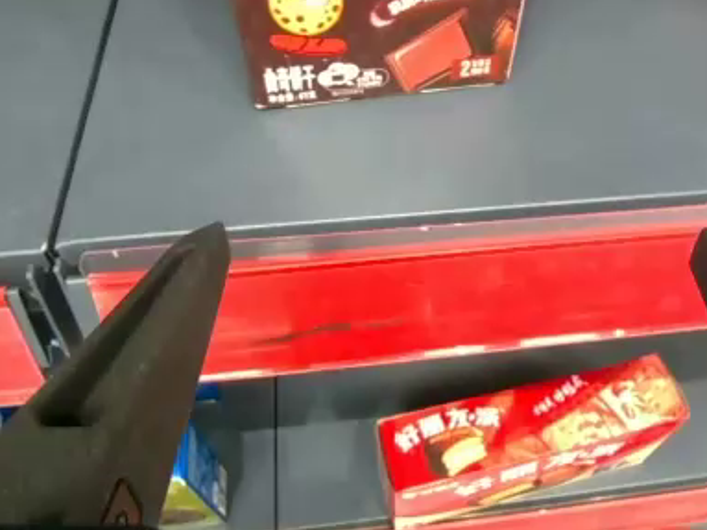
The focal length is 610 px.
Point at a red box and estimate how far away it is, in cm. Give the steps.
Position in the image: (532, 440)
Opposite edges: (388, 476), (685, 402)
Apparent span = sqrt((685 - 388)**2 + (476 - 402)**2) = 306 px
True span ~ 24.2 cm
Distance = focal length * true span / apparent span = 610 * 24.2 / 306 = 48.2 cm
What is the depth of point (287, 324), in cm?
19.2
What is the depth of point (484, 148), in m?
0.203
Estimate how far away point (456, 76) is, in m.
0.213
